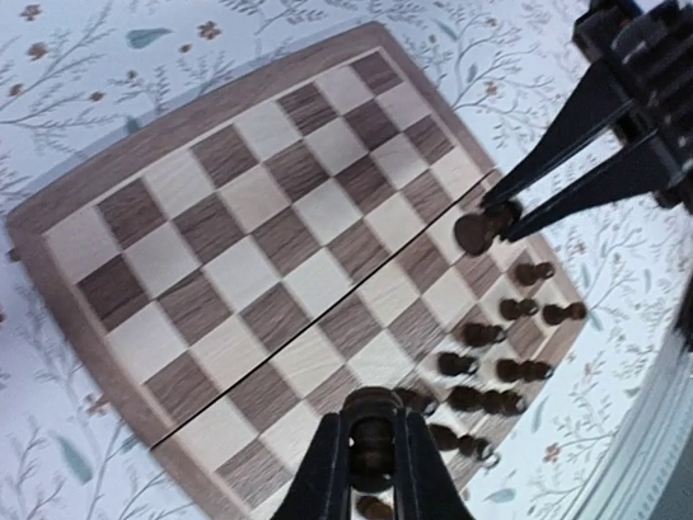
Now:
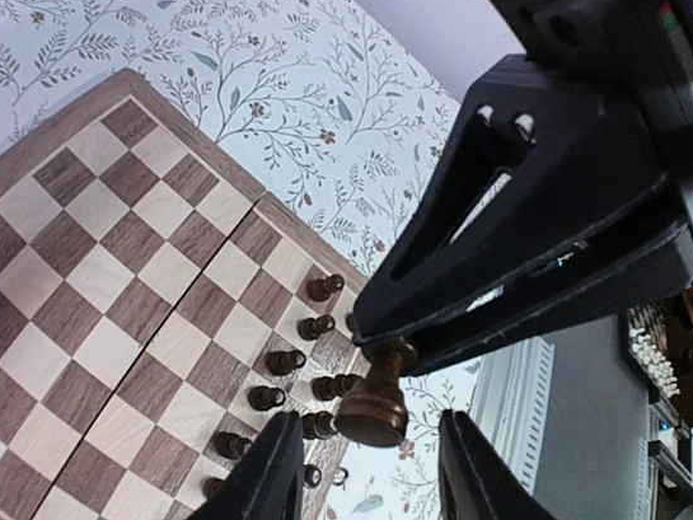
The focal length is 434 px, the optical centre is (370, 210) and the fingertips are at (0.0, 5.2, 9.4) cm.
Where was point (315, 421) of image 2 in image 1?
[502, 399]
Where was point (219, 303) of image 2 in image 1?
[435, 263]
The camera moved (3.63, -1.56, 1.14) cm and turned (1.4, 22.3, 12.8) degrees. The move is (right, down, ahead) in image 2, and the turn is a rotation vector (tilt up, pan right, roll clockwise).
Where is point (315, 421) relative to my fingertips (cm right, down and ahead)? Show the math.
Same point in image 1: (502, 399)
Lens distortion: too large to triangulate
Estimated depth ≈ 20.8 cm
Right of the camera ≈ -2.9 cm
Down from the camera ≈ 11.1 cm
From the fingertips = (right, down, depth) - fingertips = (-2.9, 11.1, 20.8) - (0.0, 5.2, 9.4) = (-2.9, 5.9, 11.4) cm
Between the fingers? no
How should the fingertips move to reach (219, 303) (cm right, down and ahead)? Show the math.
Same point in image 1: (435, 263)
Lens distortion: too large to triangulate
Estimated depth ≈ 24.9 cm
Right of the camera ≈ -9.2 cm
Down from the camera ≈ 5.7 cm
From the fingertips = (right, down, depth) - fingertips = (-9.2, 5.7, 24.9) - (0.0, 5.2, 9.4) = (-9.2, 0.5, 15.5) cm
Between the fingers? no
